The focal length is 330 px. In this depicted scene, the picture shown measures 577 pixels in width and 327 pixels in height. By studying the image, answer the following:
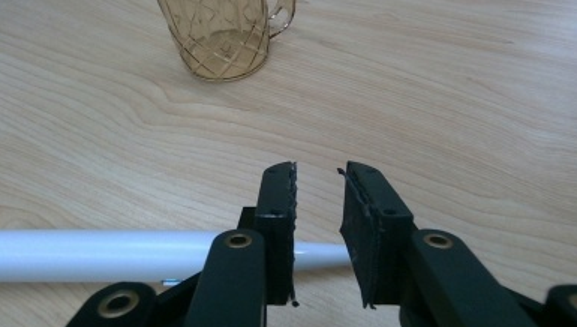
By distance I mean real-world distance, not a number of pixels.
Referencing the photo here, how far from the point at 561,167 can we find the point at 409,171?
0.288 feet

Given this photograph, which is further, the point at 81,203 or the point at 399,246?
the point at 81,203

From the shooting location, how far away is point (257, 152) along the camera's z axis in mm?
206

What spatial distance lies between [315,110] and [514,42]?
0.573 ft

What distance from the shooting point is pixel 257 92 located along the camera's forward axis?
23.9 cm

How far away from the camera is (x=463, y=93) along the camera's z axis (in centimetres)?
22.6

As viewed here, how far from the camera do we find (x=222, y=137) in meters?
0.21

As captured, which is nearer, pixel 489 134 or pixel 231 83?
pixel 489 134

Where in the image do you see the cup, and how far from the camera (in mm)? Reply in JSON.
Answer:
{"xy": [219, 33], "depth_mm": 217}

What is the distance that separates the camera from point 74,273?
0.15 metres

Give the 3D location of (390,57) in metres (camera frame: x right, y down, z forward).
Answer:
(0.079, -0.082, 0.253)

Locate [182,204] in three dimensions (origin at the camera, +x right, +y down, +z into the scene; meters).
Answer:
(-0.061, 0.024, 0.187)

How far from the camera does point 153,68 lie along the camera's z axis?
262 millimetres

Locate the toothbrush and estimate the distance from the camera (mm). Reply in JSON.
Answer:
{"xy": [87, 254], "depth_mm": 152}

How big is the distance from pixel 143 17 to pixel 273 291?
12.39 inches

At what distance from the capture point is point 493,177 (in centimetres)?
18.6

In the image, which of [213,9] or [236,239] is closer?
[236,239]

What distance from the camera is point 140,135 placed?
220 millimetres

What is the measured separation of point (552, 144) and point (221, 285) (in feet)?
0.74
